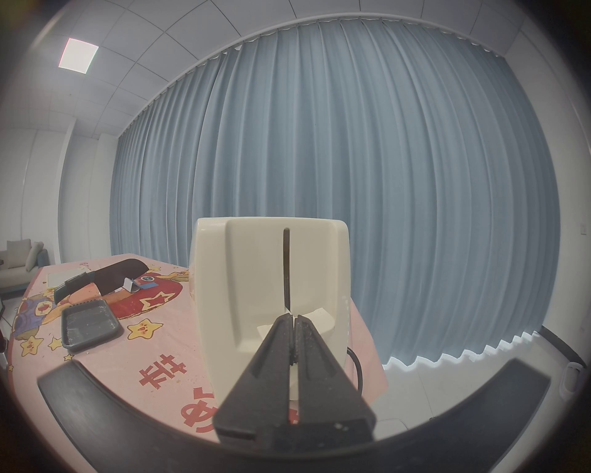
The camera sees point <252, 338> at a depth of 9.0 cm.
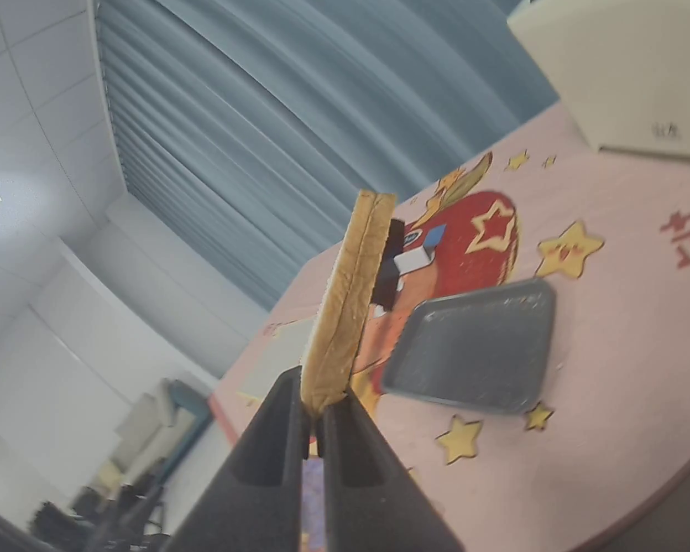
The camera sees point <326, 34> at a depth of 72.6 cm.
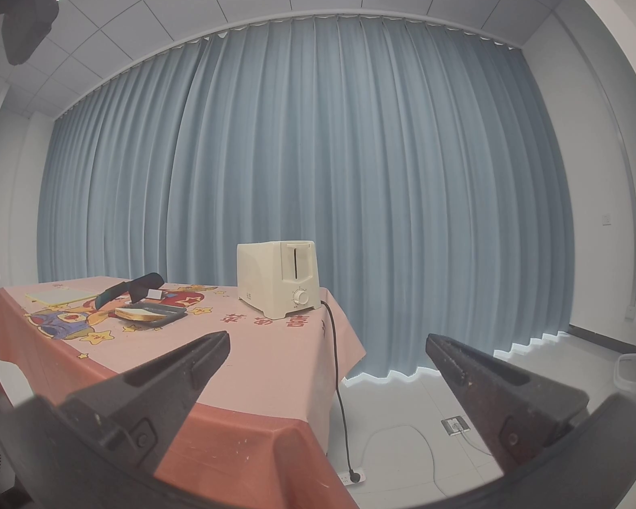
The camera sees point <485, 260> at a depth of 100.7 cm.
